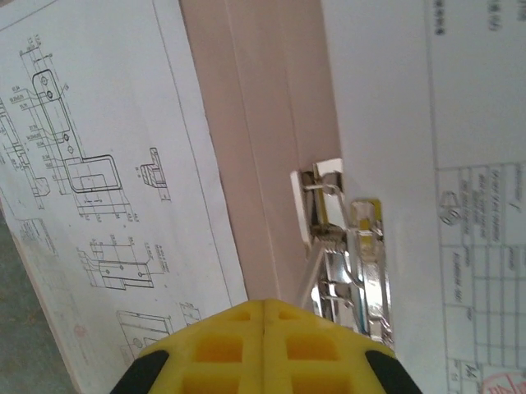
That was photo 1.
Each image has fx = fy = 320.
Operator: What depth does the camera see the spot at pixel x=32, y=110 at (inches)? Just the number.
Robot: 7.7
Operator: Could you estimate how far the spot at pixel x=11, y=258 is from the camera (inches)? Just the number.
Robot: 10.9
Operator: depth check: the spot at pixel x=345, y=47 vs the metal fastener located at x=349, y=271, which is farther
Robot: metal fastener located at x=349, y=271
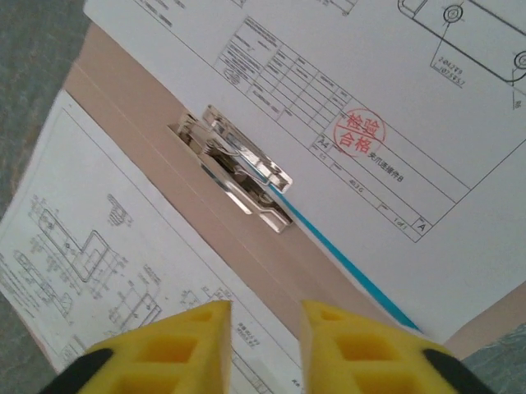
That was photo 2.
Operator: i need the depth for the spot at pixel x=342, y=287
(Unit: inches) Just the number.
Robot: 6.9
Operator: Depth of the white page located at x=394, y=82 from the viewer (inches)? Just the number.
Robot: 6.0
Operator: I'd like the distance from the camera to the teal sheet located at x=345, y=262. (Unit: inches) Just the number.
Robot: 6.8
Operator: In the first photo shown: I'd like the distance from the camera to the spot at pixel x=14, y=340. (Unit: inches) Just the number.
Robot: 13.0
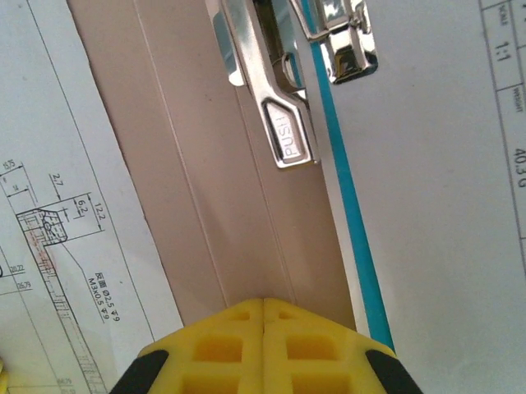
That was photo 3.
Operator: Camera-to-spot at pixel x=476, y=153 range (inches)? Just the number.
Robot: 2.7
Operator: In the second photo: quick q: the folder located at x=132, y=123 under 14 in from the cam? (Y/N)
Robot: Y
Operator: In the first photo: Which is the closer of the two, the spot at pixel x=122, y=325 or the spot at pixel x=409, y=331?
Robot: spot at pixel x=409, y=331
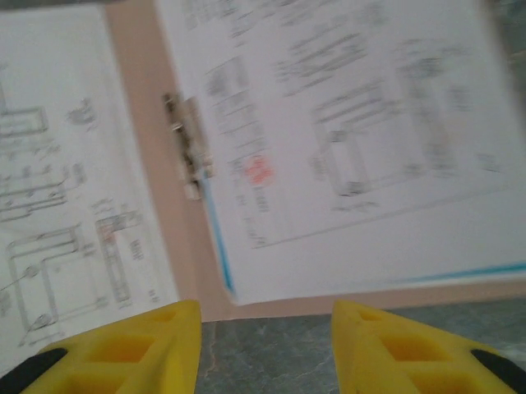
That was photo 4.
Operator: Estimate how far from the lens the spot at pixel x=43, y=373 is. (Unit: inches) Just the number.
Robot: 2.2
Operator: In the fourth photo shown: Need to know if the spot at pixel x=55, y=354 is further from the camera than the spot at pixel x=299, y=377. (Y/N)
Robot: N
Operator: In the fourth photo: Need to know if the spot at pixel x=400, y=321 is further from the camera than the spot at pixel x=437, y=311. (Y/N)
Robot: N
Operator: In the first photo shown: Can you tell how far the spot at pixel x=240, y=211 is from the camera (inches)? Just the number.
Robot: 5.9
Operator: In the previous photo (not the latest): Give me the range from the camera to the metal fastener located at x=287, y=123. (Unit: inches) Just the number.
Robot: 2.8
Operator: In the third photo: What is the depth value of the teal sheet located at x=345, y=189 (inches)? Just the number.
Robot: 3.0
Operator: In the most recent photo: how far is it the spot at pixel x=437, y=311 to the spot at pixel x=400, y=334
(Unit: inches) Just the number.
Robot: 5.8
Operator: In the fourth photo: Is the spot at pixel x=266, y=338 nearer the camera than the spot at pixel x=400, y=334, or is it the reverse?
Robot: spot at pixel x=400, y=334
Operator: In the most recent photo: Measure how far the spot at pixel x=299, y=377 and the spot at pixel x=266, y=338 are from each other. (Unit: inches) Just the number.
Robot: 1.5
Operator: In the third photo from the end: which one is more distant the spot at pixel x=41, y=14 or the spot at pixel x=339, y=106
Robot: spot at pixel x=41, y=14
